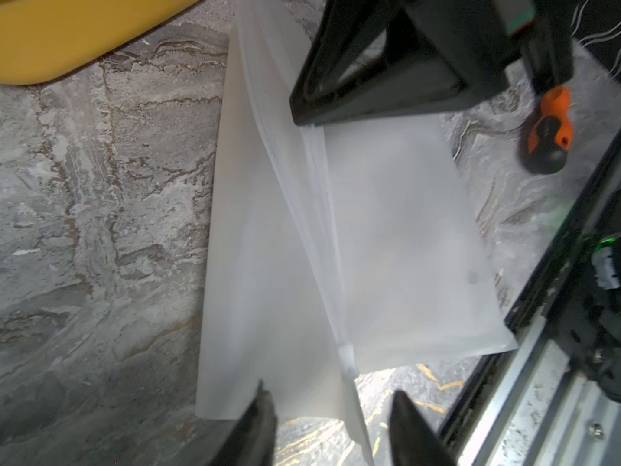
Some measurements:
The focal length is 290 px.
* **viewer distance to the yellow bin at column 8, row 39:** 0.153m
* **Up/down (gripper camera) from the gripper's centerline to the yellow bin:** up
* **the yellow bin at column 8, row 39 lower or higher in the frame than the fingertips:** higher
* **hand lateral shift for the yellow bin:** 0.172m to the left
